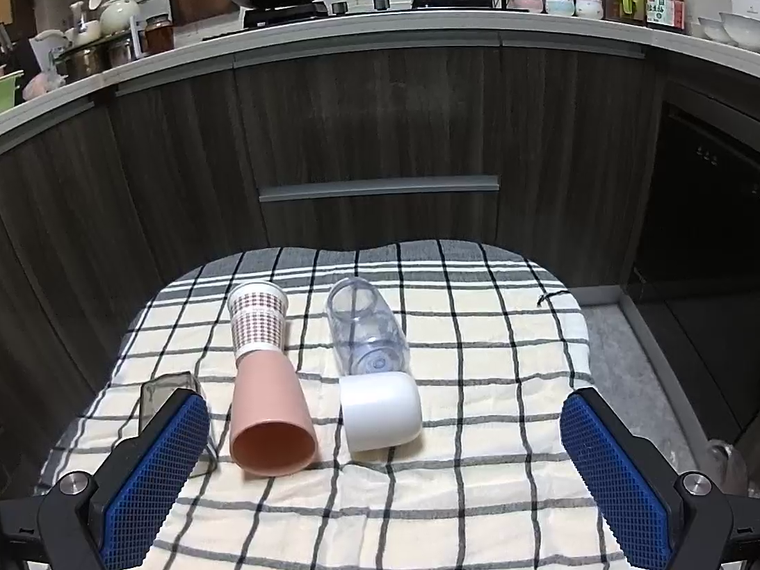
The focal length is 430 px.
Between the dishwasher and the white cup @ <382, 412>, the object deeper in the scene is the dishwasher.
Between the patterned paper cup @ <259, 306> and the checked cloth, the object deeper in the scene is the patterned paper cup.
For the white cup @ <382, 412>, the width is 64 mm.
